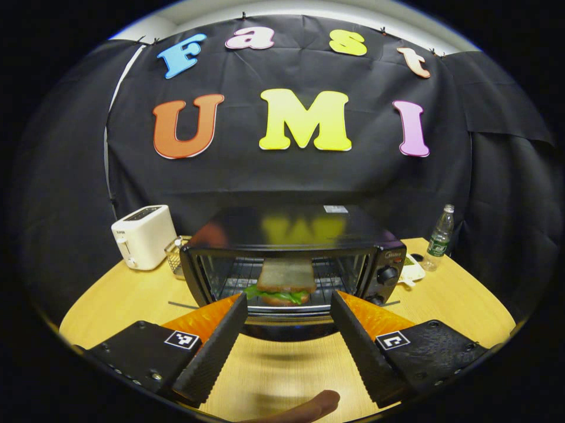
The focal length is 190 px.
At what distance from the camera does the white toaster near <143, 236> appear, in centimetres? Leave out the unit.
39.0

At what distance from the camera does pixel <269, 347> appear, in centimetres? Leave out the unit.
23.1

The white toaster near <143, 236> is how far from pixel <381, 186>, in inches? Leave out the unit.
30.4

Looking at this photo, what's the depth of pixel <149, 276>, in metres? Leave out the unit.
0.387

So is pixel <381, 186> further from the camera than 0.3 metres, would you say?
yes

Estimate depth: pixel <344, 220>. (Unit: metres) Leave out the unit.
0.309

